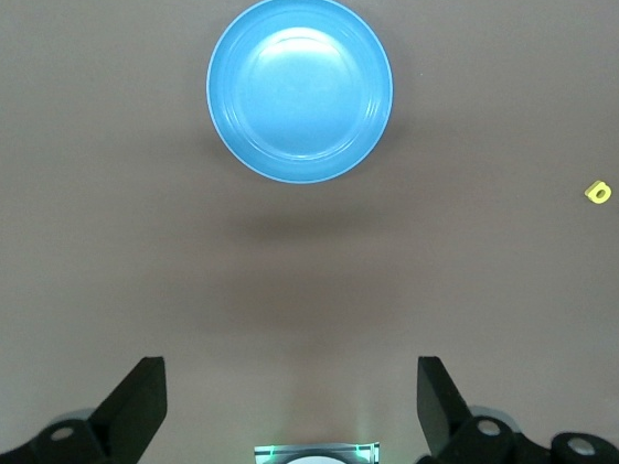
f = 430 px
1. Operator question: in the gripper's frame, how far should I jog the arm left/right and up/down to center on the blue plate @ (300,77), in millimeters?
12 millimeters left / 174 millimeters up
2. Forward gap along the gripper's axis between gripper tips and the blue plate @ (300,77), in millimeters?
320 millimeters
